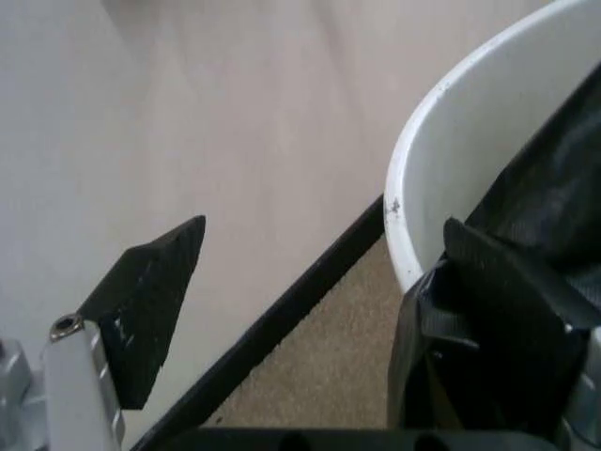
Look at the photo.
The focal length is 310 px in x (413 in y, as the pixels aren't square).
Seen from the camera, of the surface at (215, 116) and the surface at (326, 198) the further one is the surface at (326, 198).
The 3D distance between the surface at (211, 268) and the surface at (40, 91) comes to 21.5 cm.
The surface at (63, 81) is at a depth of 26.9 cm.
